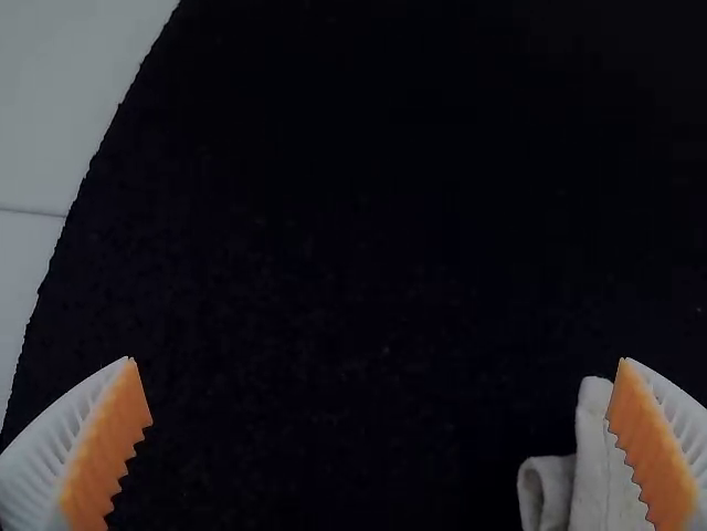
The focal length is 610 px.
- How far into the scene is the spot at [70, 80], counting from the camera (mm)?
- 309 millimetres, roughly.
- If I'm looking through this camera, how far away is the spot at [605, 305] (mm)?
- Looks like 278 millimetres.
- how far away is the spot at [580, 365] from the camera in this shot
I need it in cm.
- 25.9 centimetres from the camera.
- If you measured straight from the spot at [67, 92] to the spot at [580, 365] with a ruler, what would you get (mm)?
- approx 321 millimetres
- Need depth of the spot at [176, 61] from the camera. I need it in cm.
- Estimated at 31.5 centimetres.
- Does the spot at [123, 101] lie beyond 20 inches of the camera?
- no
